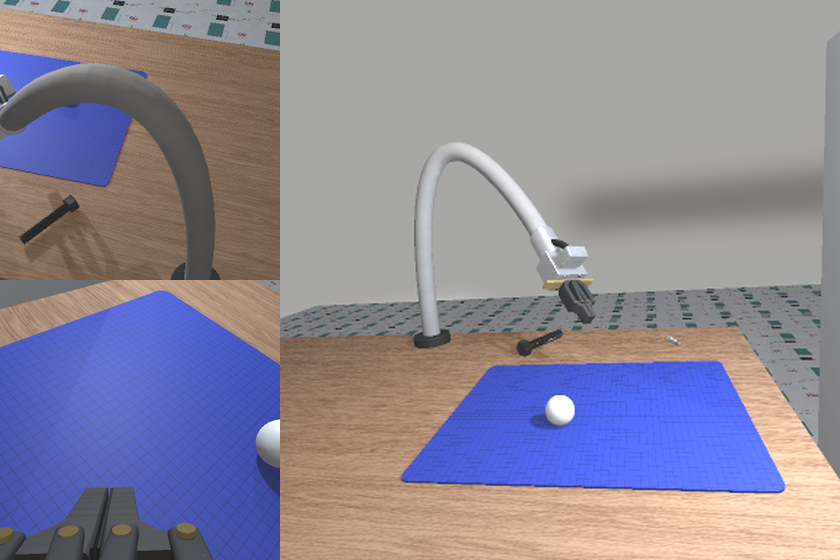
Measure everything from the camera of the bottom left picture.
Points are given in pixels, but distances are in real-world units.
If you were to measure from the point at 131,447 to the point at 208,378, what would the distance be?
132mm

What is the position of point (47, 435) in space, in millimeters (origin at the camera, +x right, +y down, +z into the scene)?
(-78, 14, 239)

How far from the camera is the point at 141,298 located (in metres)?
0.40

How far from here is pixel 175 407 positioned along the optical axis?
0.28 m

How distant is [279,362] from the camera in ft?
1.18

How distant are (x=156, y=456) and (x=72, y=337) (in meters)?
0.18

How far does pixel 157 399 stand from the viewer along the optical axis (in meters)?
0.28

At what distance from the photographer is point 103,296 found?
39.1cm

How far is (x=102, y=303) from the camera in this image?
0.38 m

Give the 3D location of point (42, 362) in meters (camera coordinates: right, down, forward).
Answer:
(-0.101, -0.059, 0.290)

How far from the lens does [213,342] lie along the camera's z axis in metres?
0.36

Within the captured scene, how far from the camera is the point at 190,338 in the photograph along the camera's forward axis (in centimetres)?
35.5

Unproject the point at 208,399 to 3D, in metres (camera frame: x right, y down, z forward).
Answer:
(0.072, -0.021, 0.293)

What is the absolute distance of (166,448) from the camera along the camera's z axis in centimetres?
24.8
